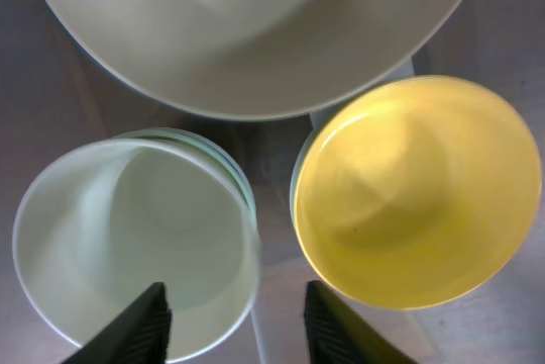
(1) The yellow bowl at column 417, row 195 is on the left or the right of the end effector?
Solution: right
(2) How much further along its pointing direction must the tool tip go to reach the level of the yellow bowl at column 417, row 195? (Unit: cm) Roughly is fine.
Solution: 11 cm
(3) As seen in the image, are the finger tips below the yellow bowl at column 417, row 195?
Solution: yes
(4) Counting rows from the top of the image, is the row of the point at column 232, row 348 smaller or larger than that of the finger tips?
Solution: larger
